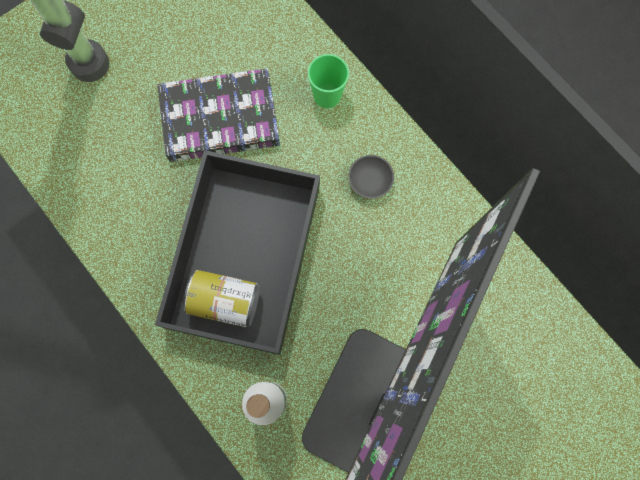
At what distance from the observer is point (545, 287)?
1.081 meters

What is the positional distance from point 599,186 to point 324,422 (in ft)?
2.006

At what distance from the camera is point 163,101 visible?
43.75 inches

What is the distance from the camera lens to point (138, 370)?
1652 millimetres

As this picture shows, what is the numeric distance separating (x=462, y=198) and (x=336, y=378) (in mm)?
388

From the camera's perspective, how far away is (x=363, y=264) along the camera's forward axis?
1.085 metres

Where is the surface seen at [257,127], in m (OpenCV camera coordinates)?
(-0.111, -0.199, 1.103)

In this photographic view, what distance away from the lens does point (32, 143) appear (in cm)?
112.6

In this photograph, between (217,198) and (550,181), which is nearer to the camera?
(217,198)

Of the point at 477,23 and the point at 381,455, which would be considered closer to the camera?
the point at 381,455

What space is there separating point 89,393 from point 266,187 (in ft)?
2.904

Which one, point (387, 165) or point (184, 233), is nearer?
point (184, 233)

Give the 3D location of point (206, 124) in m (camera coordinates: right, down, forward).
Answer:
(-0.201, -0.204, 1.103)

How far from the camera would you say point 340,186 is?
111.6 cm

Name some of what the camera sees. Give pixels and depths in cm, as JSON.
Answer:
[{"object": "cup", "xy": [328, 78], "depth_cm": 113.9}, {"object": "bowl", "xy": [371, 176], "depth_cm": 111.7}]

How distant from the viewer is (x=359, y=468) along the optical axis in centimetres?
79.8

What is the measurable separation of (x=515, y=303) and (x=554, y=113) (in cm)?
32.6

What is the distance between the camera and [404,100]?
58.62 inches
